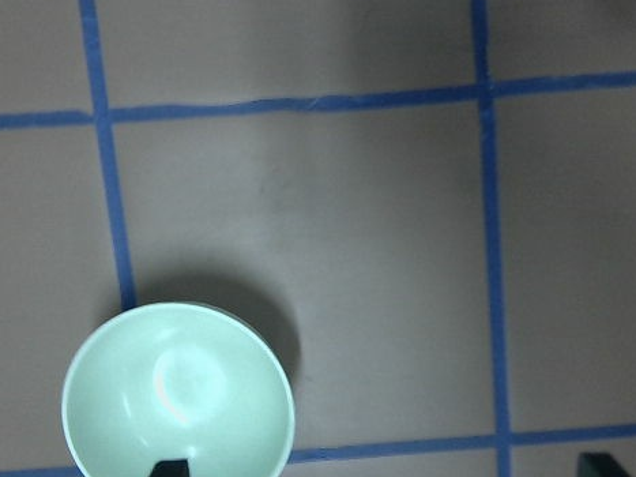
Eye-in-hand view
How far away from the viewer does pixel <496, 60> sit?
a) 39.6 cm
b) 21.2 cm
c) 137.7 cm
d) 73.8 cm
a
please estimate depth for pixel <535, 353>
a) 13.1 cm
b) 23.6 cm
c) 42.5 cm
c
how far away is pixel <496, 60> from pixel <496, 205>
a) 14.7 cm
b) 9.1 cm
b
